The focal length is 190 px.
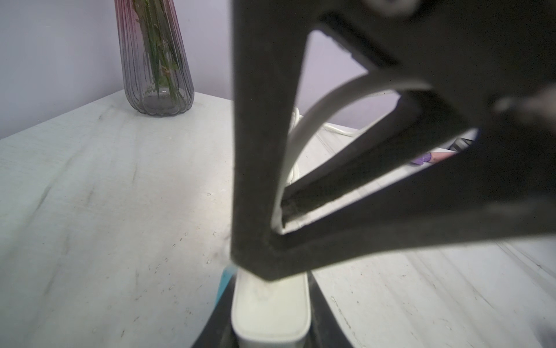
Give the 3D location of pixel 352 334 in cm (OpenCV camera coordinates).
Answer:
(5.6, 10.9, 13.9)

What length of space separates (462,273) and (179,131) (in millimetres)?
377

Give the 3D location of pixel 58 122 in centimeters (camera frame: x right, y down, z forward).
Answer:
(-29.7, -6.3, 26.8)

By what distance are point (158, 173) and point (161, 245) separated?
0.091 meters

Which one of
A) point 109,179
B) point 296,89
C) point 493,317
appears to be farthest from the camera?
point 109,179

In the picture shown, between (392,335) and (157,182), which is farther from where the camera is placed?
(157,182)

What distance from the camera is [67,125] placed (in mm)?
265

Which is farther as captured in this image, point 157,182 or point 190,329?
point 157,182

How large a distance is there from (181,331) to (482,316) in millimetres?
239

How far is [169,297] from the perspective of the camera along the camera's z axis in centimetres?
13.9

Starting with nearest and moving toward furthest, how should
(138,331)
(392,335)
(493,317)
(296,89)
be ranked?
(296,89) < (138,331) < (392,335) < (493,317)

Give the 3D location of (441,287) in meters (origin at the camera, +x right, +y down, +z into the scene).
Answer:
(0.152, 0.099, 0.177)

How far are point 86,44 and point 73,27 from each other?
23mm

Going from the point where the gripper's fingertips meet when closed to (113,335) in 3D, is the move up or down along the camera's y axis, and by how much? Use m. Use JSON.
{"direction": "down", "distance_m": 0.044}

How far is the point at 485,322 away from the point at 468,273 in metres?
0.043

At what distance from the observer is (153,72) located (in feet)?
0.960

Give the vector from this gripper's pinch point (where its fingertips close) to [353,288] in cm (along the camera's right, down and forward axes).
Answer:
(6.6, 4.2, 6.8)

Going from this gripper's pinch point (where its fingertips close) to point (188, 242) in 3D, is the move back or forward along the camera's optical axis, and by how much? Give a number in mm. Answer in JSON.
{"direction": "forward", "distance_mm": 76}

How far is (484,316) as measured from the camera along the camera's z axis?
0.539 ft

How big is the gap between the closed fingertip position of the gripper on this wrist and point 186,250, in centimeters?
10.4

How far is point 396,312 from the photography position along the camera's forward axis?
0.511 feet

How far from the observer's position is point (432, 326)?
152mm

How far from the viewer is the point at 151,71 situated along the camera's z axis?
0.291m

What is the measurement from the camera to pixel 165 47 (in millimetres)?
282

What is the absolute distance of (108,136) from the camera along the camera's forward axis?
0.859ft

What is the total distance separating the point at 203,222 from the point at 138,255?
0.055 m

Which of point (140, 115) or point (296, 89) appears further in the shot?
point (140, 115)
